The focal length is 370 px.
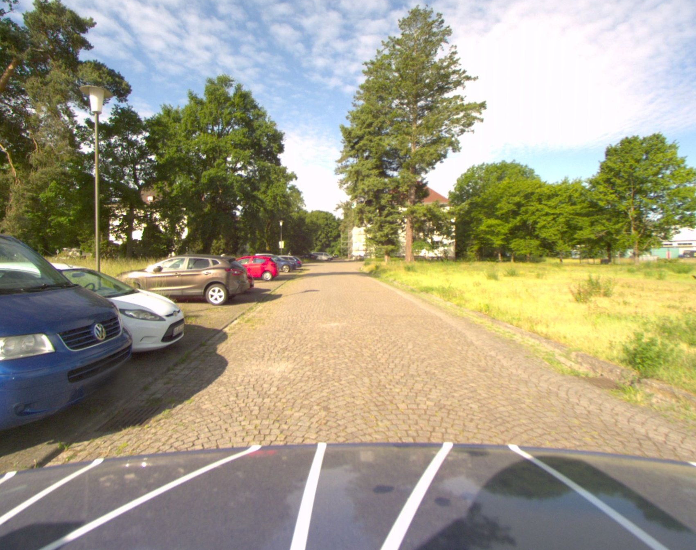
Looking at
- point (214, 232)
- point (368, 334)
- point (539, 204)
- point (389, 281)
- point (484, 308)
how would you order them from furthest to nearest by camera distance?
point (214, 232) → point (539, 204) → point (389, 281) → point (484, 308) → point (368, 334)

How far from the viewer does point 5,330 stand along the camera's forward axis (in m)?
2.88

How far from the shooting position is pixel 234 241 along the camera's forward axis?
68498 mm

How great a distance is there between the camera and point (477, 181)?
63.8 m

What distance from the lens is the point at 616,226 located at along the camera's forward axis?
33.0m

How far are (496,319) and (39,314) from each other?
29.0 feet

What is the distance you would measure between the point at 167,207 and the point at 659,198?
45799 millimetres

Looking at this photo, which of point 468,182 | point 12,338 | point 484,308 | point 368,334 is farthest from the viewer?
point 468,182

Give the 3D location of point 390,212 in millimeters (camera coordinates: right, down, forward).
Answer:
(4794, -7332, 43814)

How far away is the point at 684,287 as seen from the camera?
673 inches

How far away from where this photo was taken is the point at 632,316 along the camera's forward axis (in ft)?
32.4

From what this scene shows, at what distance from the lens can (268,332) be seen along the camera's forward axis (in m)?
8.16

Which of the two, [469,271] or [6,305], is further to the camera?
[469,271]

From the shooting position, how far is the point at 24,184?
957 inches

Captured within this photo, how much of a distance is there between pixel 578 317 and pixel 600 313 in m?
1.16

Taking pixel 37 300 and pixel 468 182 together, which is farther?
pixel 468 182

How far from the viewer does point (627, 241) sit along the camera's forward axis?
39256mm

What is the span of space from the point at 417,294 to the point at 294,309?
20.7ft

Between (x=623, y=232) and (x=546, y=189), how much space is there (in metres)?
10.7

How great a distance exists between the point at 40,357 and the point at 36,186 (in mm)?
30968

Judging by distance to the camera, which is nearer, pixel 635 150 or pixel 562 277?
pixel 562 277

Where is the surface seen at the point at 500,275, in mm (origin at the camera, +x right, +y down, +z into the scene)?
(10005, -22, 25514)

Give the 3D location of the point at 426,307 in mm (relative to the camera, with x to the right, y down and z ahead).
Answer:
(2448, 1012, 12176)
